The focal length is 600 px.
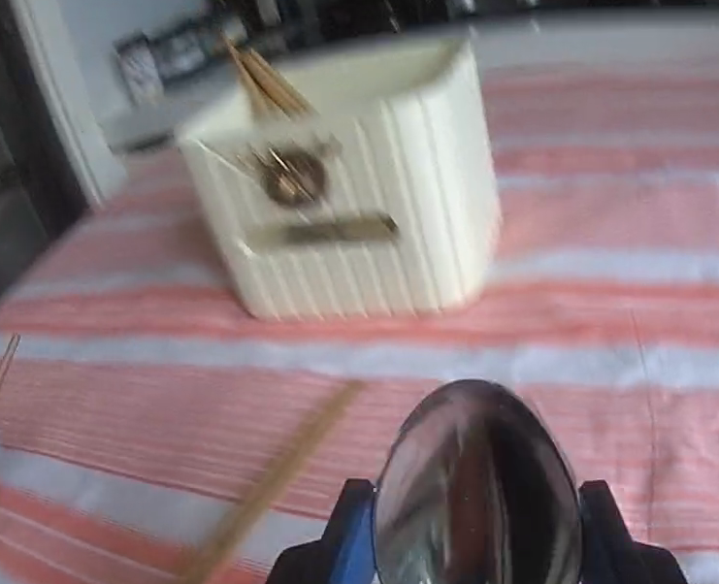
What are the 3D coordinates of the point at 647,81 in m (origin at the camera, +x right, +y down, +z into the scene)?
(0.293, -0.230, 0.548)

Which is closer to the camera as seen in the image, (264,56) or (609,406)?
(609,406)

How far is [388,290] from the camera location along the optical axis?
1.074ft

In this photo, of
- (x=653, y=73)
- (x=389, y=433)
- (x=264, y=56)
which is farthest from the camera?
(x=264, y=56)

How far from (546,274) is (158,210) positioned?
42.4 centimetres

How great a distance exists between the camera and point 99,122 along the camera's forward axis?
2.896 ft

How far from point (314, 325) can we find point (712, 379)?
0.725 feet

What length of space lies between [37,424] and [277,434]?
198 millimetres

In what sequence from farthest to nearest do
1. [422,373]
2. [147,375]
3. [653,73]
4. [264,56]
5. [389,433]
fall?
[264,56] → [653,73] → [147,375] → [422,373] → [389,433]

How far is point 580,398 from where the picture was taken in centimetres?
25.0

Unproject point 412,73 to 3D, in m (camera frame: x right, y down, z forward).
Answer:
(0.031, -0.143, 0.371)

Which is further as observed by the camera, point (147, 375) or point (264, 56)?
point (264, 56)

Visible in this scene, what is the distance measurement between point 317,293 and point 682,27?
0.527m

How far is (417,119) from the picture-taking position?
26.8cm

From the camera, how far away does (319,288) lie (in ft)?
1.125

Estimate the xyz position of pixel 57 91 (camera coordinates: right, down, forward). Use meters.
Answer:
(-0.475, -0.308, 0.800)

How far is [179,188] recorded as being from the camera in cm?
63.2

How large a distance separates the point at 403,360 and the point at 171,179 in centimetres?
46.6

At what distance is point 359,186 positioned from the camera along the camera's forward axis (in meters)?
0.294

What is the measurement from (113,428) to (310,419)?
13.3 centimetres

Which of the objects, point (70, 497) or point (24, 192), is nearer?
point (70, 497)

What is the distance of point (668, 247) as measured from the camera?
312mm

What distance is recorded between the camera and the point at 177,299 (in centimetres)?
42.6
